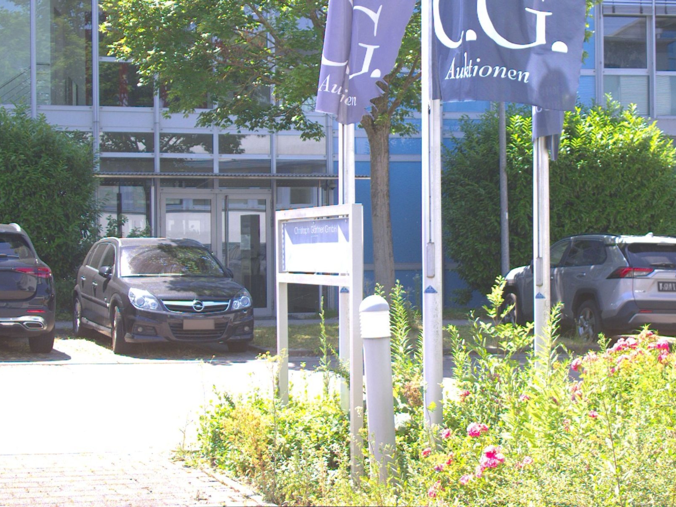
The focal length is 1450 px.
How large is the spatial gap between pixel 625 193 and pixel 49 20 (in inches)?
448

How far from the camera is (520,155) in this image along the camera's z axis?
86.4ft

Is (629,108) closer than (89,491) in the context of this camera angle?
No

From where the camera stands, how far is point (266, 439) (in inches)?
333

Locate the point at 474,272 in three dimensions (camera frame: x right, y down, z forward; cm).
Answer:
(258, 35, 2744)

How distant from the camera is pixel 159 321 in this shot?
58.5ft

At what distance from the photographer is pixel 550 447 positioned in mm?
6017

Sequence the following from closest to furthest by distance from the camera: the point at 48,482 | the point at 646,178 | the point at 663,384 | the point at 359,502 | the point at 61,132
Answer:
1. the point at 359,502
2. the point at 48,482
3. the point at 663,384
4. the point at 61,132
5. the point at 646,178

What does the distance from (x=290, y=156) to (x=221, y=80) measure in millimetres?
6091

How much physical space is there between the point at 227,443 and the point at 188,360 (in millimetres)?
7740

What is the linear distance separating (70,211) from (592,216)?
30.9ft

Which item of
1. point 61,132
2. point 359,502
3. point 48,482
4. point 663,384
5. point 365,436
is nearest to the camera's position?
point 359,502

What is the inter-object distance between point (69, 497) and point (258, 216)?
83.9 feet

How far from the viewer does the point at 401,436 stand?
7825 mm

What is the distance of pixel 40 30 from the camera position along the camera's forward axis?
1145 inches

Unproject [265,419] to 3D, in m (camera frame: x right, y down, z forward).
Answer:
(-0.42, 0.95, 8.33)

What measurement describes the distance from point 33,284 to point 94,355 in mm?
1272

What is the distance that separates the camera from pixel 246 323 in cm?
1800

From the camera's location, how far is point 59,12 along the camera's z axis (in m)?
29.1

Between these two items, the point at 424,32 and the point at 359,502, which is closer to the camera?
the point at 359,502

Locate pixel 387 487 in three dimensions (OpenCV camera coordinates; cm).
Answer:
(29, 134, 839)

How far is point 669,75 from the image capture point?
31255 millimetres

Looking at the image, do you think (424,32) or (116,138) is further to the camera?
(116,138)
